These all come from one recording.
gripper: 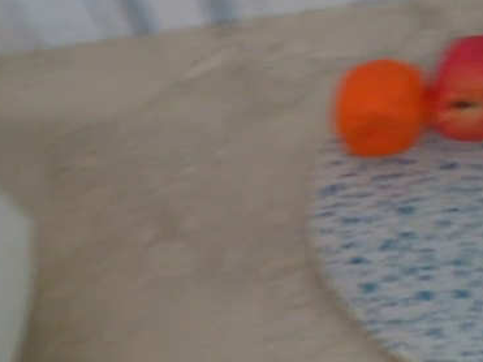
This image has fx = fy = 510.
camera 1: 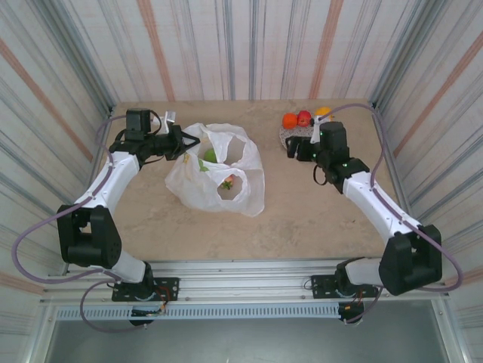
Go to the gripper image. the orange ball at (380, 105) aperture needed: 5.5 cm.
